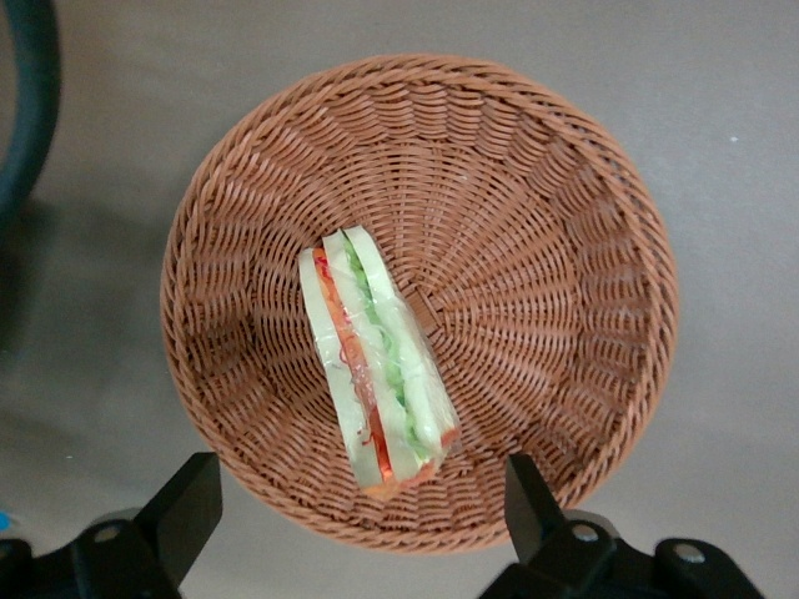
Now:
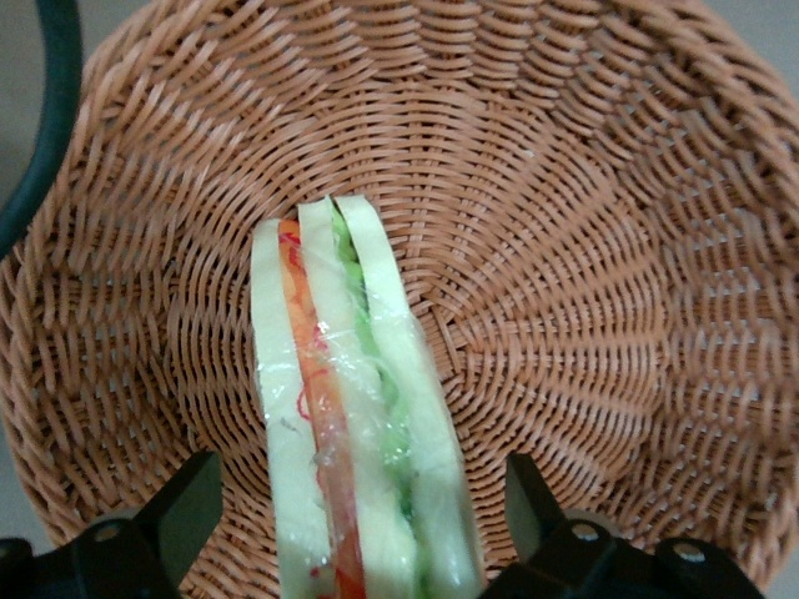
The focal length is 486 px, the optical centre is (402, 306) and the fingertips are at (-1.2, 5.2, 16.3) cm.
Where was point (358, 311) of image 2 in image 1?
[366, 300]
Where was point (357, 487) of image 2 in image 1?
[374, 391]
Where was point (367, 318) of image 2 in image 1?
[372, 303]
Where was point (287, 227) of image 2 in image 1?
[318, 253]
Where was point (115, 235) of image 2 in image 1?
[217, 274]
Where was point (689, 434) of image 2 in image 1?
[598, 344]
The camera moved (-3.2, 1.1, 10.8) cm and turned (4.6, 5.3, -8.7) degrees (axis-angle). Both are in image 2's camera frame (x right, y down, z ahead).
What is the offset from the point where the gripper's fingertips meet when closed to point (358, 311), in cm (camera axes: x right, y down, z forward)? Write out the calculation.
Match in image 1: (366, 300)
Lens distortion: small, but the parallax is too slight for a reliable depth
Estimated depth ≈ 14.5 cm
Right of the camera = (x − centre x) × depth / focal length = (358 − 402) × 14.5 / 486 = -1.3 cm
Down from the camera = (y − centre y) × depth / focal length = (311 − 306) × 14.5 / 486 = 0.1 cm
Offset = (right, down, depth) − fingertips = (-1.3, 0.1, 14.5) − (-1.2, 5.2, 16.3) = (-0.1, -5.1, -1.8) cm
Between the fingers? no
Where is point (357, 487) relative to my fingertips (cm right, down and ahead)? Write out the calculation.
Match in image 1: (374, 391)
Lens distortion: small
Without the rotation = (374, 391) rotated by (-4.6, -5.3, 8.7) degrees = (312, 424)
Parallax in y = 424 − 487 = -63 px
Pixels from centre = 424 − 306 = 118 px
Depth = (focal length × move down − pixels from centre × move ahead) / parallax = (486 × 1.1 − 118 × 10.8) / (-63) = (534.6 − 1274.4) / (-63) = -739.8 / (-63) = 11.7 cm
Right of the camera = (x − centre x) × depth / focal length = (357 − 402) × 11.7 / 486 = -1.1 cm
Down from the camera = (y − centre y) × depth / focal length = (487 − 306) × 11.7 / 486 = 4.4 cm
Offset = (right, down, depth) − fingertips = (-1.1, 4.4, 11.7) − (-1.2, 5.2, 16.3) = (0.1, -0.8, -4.6) cm
Between the fingers? maybe
